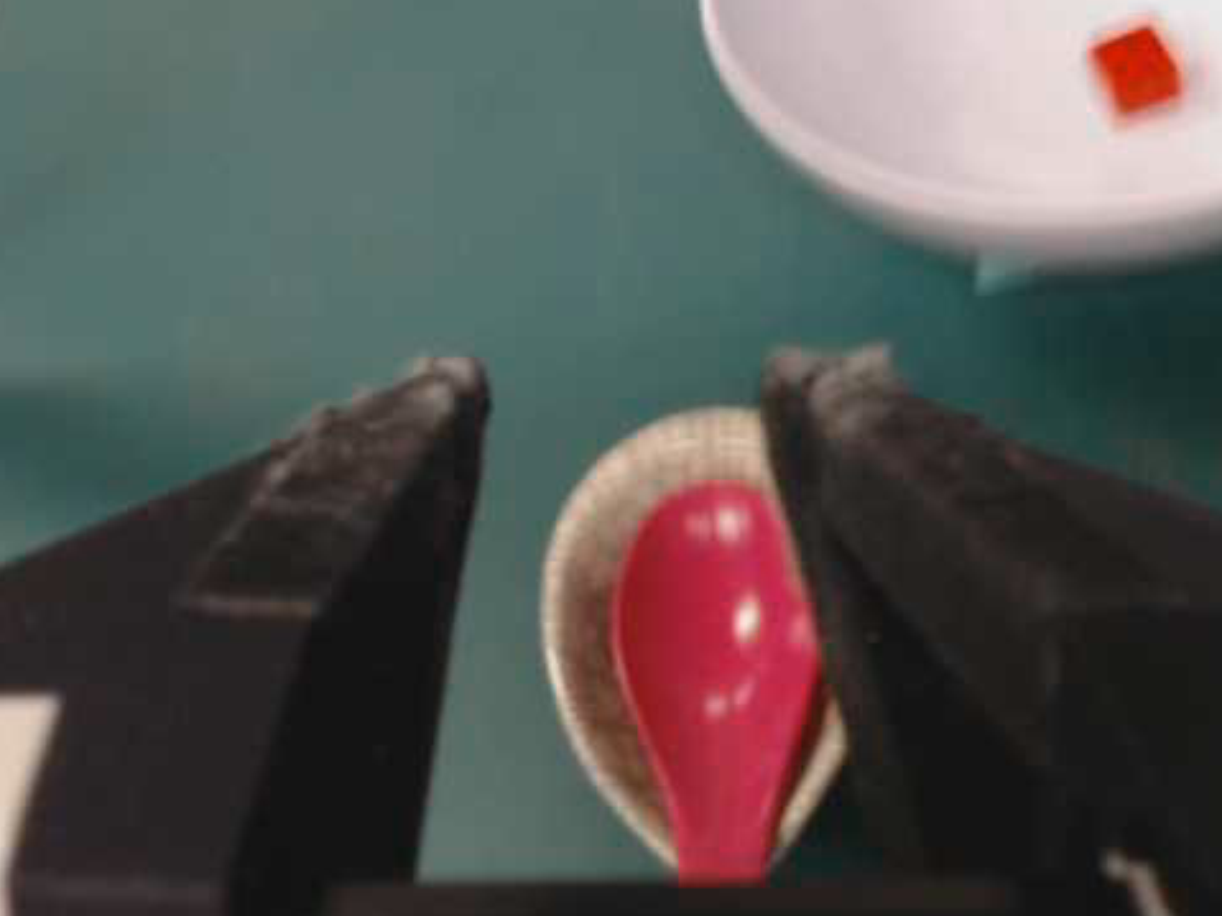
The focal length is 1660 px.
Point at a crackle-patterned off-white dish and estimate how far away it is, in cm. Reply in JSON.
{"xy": [700, 445], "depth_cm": 31.7}
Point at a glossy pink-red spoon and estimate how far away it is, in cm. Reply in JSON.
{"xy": [713, 616], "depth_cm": 29.7}
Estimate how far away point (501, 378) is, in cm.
37.8
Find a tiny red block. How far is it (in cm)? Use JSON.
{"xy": [1136, 67], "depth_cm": 34.8}
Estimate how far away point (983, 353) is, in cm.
34.3
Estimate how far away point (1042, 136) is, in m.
0.357
